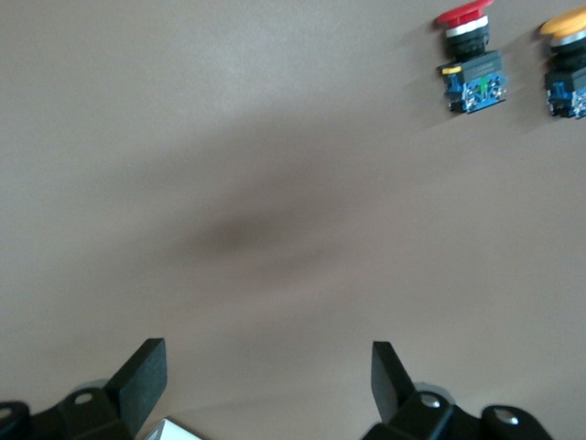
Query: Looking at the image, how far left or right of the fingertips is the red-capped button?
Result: right 14.0 cm
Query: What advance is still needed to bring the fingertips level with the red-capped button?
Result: 12.4 cm
